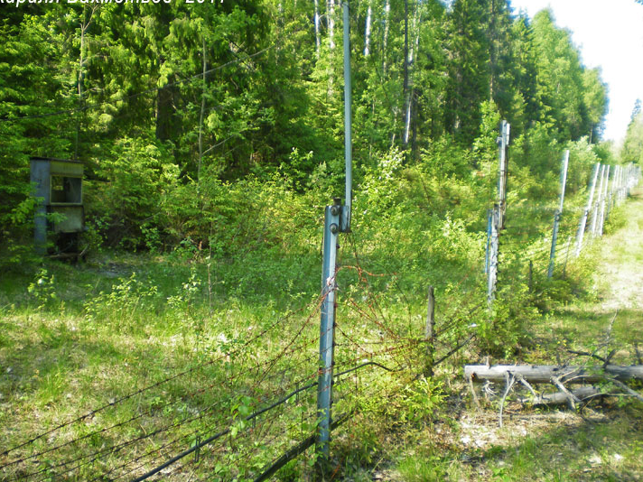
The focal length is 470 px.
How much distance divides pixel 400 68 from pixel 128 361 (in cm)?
2477

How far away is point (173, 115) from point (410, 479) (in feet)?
45.1

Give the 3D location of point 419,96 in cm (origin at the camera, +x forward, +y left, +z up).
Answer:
(2770, -572, 847)

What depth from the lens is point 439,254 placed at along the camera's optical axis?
1331cm

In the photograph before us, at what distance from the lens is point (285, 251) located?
493 inches

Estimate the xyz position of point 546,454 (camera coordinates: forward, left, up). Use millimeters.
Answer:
(4469, -2133, -2024)

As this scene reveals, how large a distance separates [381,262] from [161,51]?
9.22 meters

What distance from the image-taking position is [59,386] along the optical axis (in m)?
5.03

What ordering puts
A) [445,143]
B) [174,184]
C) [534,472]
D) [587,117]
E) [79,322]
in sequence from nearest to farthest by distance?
[534,472] < [79,322] < [174,184] < [445,143] < [587,117]

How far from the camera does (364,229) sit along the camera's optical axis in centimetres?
1342

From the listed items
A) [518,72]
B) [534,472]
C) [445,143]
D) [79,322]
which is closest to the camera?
[534,472]

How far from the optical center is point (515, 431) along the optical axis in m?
4.93

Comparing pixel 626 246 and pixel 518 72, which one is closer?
pixel 626 246

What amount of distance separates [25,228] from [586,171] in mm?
38762

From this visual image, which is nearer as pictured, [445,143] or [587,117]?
[445,143]

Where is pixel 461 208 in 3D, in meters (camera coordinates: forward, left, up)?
(19.60, -5.81, 1.36)

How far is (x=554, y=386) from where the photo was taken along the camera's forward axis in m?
5.71

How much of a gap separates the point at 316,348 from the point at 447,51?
3184cm

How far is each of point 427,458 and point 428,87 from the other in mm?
27534

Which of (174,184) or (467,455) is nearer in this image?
(467,455)

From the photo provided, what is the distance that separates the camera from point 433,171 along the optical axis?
21897mm

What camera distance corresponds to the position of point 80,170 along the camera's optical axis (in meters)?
11.1

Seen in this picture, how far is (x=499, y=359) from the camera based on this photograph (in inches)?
260
